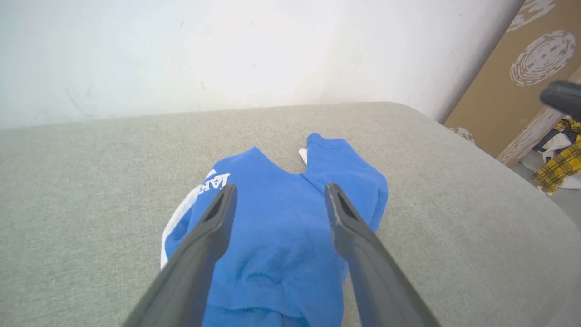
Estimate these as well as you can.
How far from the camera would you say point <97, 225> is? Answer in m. 0.208 meters.
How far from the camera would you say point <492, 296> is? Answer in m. 0.235 meters.
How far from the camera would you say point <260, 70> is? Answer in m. 0.573 meters.
